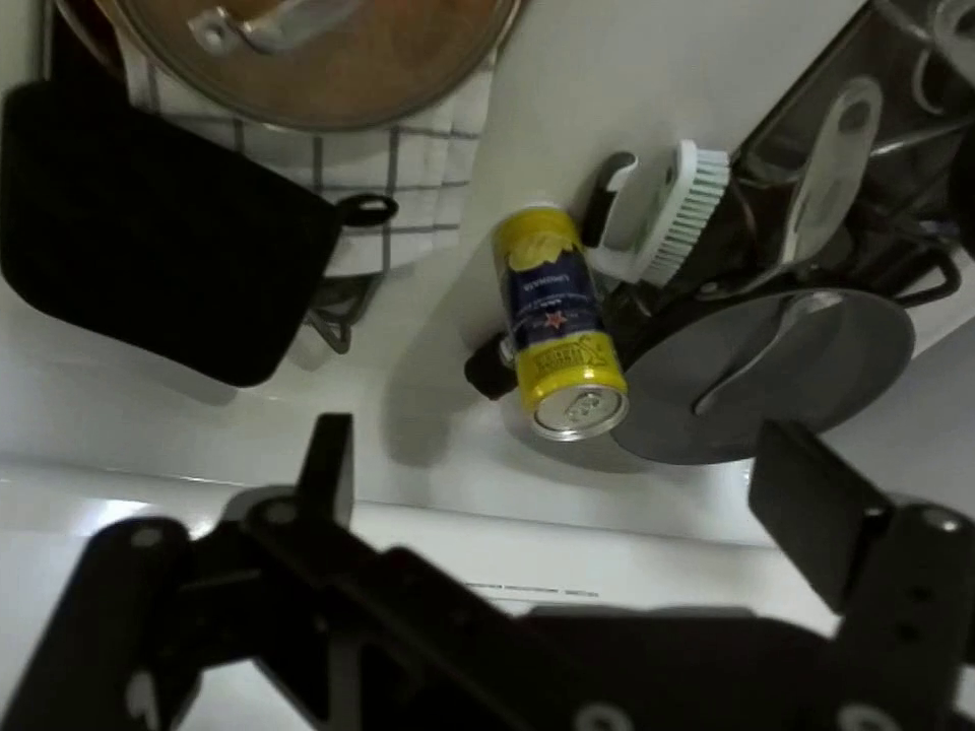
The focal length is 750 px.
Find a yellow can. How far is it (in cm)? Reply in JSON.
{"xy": [561, 304], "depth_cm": 42.0}
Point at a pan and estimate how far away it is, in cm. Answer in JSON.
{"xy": [825, 376], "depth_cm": 55.5}
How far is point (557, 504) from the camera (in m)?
0.664
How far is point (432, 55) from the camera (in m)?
0.334
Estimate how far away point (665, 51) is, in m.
0.395
